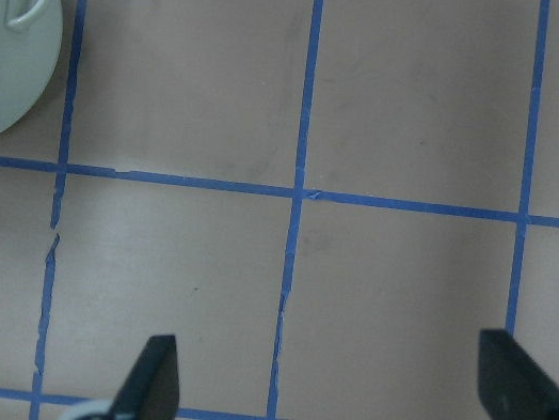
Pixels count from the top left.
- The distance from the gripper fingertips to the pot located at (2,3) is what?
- 371 millimeters
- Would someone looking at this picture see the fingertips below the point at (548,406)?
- no
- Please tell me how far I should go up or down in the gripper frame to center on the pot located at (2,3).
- 159 millimeters up
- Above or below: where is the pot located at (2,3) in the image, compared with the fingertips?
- above
